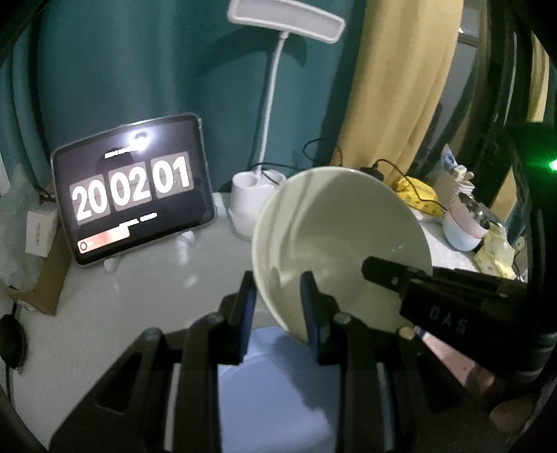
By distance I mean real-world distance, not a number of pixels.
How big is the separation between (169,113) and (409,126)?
45.9 cm

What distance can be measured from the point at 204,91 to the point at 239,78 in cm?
5.7

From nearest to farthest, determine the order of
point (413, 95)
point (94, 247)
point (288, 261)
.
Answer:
point (288, 261)
point (94, 247)
point (413, 95)

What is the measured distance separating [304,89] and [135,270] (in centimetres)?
38.2

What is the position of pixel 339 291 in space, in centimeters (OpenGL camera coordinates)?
(4.9, -5.2, -15.8)

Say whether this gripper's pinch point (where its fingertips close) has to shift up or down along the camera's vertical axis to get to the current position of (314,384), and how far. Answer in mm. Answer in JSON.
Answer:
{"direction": "down", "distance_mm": 127}

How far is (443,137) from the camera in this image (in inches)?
30.97

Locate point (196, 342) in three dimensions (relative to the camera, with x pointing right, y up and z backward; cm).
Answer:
(-2.8, -4.0, -6.2)

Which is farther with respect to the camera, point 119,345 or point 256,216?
point 256,216

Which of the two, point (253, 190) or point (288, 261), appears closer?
point (288, 261)

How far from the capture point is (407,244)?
0.135m

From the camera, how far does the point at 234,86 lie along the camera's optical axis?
26.1 centimetres

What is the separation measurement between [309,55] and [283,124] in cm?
13.2

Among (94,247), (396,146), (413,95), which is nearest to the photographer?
(94,247)

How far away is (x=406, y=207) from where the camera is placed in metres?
0.132

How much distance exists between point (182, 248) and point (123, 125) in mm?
205

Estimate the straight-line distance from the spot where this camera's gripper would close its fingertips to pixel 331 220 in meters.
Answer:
0.068

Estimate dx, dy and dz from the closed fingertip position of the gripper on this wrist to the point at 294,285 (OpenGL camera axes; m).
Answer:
(0.013, -0.010, -0.023)

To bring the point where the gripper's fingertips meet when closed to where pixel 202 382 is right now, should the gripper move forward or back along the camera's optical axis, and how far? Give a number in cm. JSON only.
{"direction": "back", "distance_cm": 8.5}

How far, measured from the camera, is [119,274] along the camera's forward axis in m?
0.236

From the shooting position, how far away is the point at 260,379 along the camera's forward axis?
0.556 feet

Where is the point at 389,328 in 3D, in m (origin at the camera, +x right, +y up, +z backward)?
(0.070, -0.064, -0.107)

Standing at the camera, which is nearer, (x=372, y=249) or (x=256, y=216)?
(x=372, y=249)

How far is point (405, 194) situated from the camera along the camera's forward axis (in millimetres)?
418

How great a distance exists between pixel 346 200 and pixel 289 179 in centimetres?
5.3

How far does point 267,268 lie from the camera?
0.130 m

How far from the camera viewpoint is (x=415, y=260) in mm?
127
